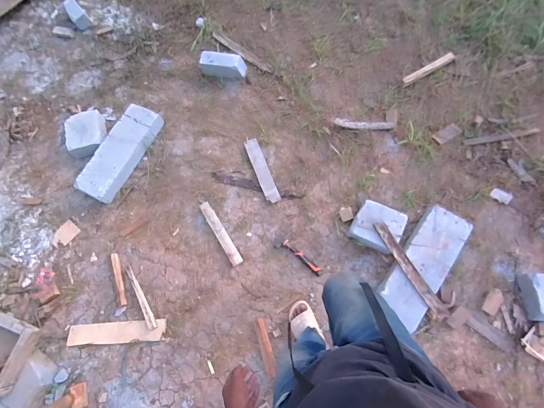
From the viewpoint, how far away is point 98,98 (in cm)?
180.8

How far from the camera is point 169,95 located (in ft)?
5.977

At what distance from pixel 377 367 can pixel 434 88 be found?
5.740 feet

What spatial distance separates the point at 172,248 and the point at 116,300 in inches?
14.49

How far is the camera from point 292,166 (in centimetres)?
162.6

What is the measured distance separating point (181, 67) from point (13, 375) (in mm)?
1851

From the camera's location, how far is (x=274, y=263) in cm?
146.9

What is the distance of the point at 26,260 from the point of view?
5.143ft

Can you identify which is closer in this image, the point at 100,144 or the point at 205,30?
the point at 100,144

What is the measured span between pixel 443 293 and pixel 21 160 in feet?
7.909

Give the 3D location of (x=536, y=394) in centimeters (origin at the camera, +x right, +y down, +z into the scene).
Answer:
(107.4, 77.2, 116.0)

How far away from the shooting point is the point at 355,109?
169.7cm

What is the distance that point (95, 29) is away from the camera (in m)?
1.955

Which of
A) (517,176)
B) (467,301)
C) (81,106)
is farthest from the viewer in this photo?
(81,106)

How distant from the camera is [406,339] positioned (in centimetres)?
58.6

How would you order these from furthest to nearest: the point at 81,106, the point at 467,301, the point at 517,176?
the point at 81,106 > the point at 517,176 > the point at 467,301

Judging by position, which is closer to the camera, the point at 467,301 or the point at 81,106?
the point at 467,301

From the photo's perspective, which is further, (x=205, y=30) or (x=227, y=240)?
(x=205, y=30)

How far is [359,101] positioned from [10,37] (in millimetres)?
2361

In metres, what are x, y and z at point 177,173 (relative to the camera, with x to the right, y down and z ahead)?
(-0.544, -0.175, 1.644)

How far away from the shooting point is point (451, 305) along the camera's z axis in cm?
131.0

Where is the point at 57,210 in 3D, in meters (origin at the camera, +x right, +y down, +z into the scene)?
(-1.228, 0.036, 1.635)

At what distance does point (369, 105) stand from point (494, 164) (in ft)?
2.383
